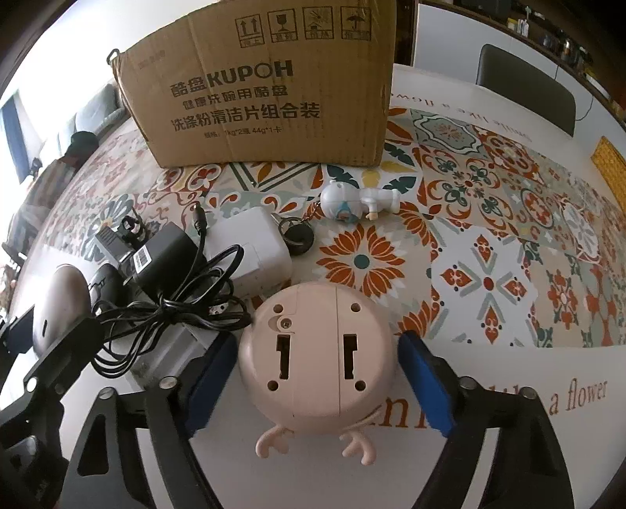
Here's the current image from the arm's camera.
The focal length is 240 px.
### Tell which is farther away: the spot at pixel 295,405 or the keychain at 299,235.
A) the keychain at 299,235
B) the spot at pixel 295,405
A

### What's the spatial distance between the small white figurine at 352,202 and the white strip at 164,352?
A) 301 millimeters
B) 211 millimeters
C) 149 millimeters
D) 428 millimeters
C

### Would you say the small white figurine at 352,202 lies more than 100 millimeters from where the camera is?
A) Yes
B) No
A

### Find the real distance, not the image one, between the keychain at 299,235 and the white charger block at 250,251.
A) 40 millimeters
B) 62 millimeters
A

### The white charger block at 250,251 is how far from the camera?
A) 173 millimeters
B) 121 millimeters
B

